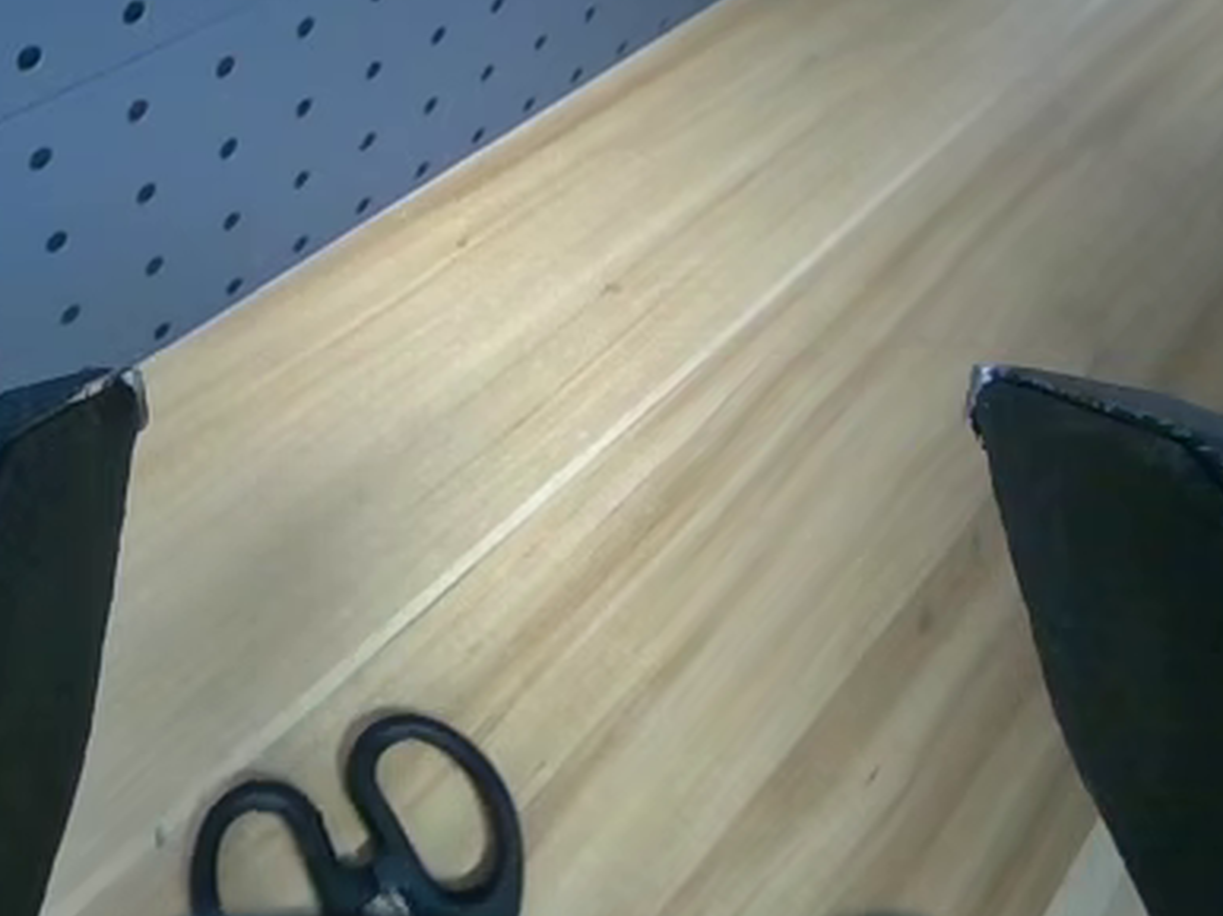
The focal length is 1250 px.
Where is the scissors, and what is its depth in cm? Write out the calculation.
Position in the image: (384, 882)
Edge pixels: (206, 810), (516, 826)
Span in pixels = sqrt((516 - 206)^2 + (826 - 810)^2) = 310 px
True span ≈ 6.1 cm
Distance = focal length * true span / span in pixels = 1250 * 6.1 / 310 = 24.6 cm
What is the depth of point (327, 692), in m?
0.263
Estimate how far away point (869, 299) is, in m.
0.359
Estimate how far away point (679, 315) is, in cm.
34.6
